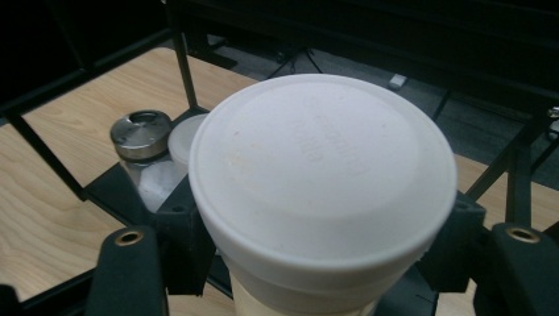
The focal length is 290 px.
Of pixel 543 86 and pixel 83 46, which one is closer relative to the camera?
pixel 543 86

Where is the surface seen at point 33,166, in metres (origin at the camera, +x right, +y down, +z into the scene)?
(-0.321, 0.011, 0.372)

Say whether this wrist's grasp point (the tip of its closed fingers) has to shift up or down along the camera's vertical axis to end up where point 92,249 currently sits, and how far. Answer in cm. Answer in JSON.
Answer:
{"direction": "down", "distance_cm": 8.9}

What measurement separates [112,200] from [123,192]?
0.01 meters

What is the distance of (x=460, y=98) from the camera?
1.66 metres

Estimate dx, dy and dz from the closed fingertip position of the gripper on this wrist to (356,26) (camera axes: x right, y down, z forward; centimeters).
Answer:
(5.5, -11.5, 12.2)

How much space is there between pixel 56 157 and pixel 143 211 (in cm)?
10.0

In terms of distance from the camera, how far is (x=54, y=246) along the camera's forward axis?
0.30m

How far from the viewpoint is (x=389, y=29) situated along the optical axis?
0.731ft

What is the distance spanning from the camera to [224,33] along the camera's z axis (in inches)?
72.00

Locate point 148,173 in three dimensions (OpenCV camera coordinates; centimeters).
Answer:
(-12.3, 1.4, 26.8)

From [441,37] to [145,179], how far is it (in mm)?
278

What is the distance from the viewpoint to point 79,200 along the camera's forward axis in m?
0.34

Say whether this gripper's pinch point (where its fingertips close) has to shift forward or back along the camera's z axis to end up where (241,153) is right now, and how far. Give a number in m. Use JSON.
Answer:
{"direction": "back", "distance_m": 0.048}

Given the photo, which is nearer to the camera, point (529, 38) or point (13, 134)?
point (529, 38)

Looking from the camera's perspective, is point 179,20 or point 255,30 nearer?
point 255,30

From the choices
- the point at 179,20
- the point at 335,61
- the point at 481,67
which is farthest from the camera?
the point at 335,61

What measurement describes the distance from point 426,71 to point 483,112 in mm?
1691

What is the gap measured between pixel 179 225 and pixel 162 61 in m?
0.59

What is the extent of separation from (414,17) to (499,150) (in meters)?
1.50

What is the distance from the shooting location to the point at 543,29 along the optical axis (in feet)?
0.60

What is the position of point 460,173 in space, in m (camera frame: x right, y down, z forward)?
(0.250, 0.020, 0.392)

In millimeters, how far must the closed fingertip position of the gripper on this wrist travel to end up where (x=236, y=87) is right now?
435

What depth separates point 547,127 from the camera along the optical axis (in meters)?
0.21

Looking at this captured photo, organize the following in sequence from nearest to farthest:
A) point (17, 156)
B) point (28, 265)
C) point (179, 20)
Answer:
1. point (28, 265)
2. point (179, 20)
3. point (17, 156)

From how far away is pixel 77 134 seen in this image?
417 millimetres

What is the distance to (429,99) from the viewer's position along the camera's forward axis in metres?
1.67
